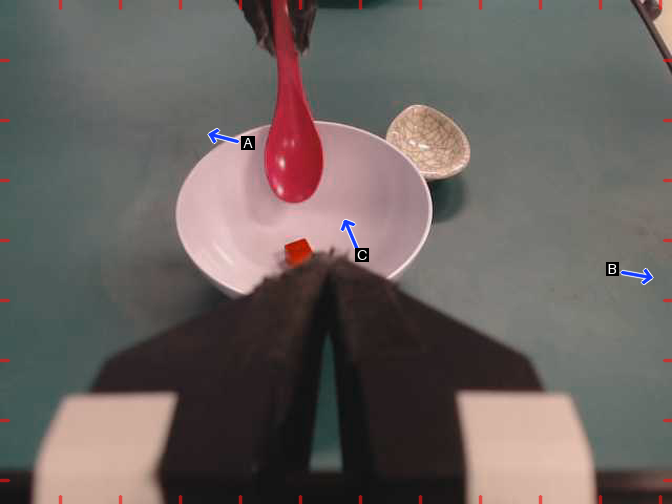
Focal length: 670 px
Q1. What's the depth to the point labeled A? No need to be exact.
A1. 472 mm

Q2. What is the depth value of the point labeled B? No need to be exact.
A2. 391 mm

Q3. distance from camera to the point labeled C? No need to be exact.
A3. 401 mm

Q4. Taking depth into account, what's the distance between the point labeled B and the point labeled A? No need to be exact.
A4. 300 mm

